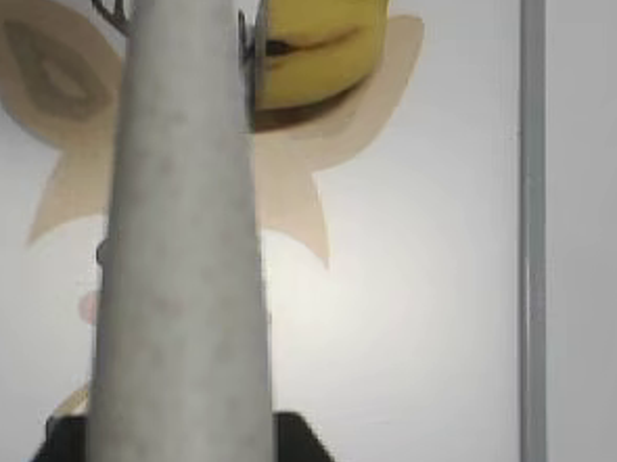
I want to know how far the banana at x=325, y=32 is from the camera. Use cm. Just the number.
31.4

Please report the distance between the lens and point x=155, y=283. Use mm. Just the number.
96

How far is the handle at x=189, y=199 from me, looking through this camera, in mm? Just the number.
102

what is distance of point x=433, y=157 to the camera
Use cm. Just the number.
33.1

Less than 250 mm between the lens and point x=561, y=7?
No.

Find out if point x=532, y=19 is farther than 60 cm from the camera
No.

